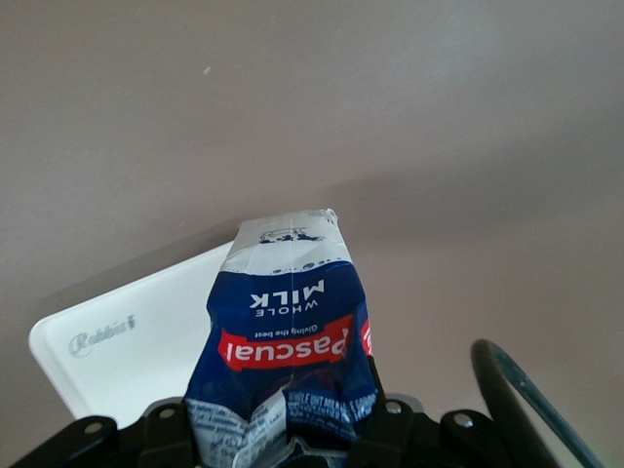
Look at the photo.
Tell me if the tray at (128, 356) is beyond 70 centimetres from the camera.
nope
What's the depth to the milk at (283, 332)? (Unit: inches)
approximately 5.7 inches
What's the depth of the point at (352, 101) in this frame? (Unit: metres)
approximately 0.381 metres
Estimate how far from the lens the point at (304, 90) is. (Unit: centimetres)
approximately 37.6 centimetres
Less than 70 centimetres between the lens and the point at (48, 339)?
yep
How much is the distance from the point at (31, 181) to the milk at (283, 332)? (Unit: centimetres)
approximately 38.0 centimetres
